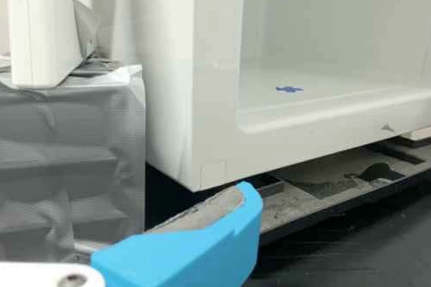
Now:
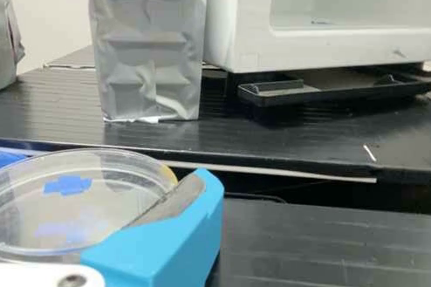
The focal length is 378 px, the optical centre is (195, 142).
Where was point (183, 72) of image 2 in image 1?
[116, 203]
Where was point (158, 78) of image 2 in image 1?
[75, 216]
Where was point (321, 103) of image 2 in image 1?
hidden
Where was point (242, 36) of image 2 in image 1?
[202, 140]
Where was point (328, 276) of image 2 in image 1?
out of view
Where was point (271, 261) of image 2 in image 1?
out of view
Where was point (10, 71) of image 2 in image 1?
out of view
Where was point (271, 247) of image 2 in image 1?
out of view
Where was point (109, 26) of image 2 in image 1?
out of view
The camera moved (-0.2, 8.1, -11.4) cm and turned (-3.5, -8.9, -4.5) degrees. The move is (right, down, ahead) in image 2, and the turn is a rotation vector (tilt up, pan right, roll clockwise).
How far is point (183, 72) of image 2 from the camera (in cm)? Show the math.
In image 1: (116, 203)
Lens distortion: small
With the camera's turn undone = (116, 203) rotated by (3.5, 8.9, 4.5) degrees = (173, 175)
Disparity in y = 175 − 72 = 103 px
Pixels from centre = 175 − 142 = 33 px
Depth = (focal length × move down − pixels from centre × move ahead) / disparity = (378 × 8.1 − 33 × (-11.4)) / 103 = (3061.8 − (-376.2)) / 103 = 3438 / 103 = 33.4 cm
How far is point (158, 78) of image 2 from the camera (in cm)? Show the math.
In image 1: (75, 216)
Lens distortion: small
With the camera's turn undone = (75, 216) rotated by (3.5, 8.9, 4.5) degrees = (134, 183)
Disparity in y = 183 − 78 = 105 px
Pixels from centre = 183 − 142 = 41 px
Depth = (focal length × move down − pixels from centre × move ahead) / disparity = (378 × 8.1 − 41 × (-11.4)) / 105 = (3061.8 − (-467.4)) / 105 = 3529.2 / 105 = 33.6 cm
